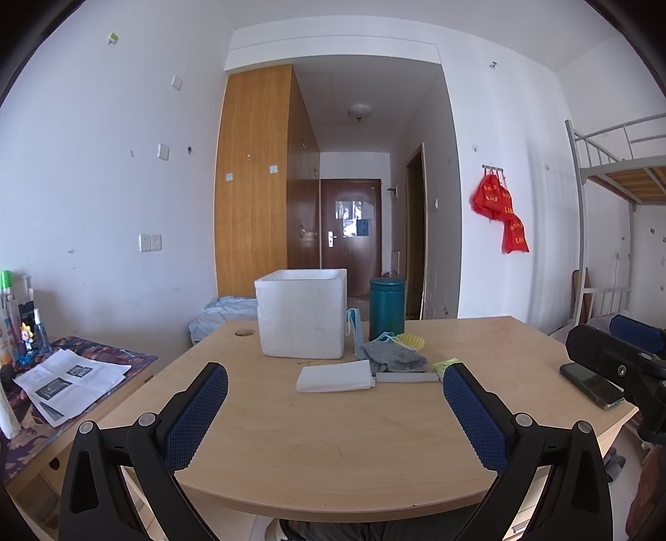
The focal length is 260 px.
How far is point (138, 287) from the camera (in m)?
0.989
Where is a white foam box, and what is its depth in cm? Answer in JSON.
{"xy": [301, 305], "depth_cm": 47.7}
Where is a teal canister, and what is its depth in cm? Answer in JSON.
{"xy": [387, 290], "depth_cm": 53.8}
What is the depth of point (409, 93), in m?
1.941
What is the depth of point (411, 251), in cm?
310.9
